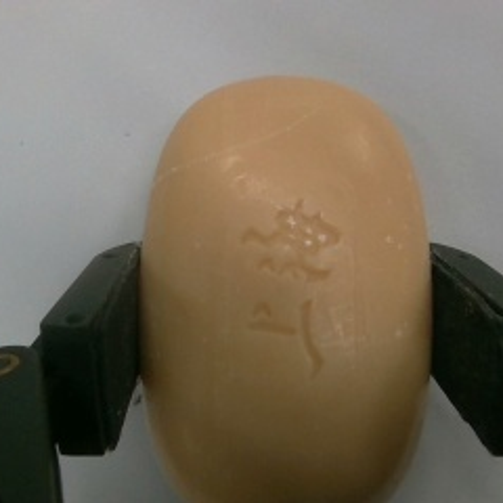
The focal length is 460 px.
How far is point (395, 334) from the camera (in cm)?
7.3
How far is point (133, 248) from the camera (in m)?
0.092
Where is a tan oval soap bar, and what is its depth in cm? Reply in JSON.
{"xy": [286, 267], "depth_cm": 7.1}
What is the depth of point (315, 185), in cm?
7.5
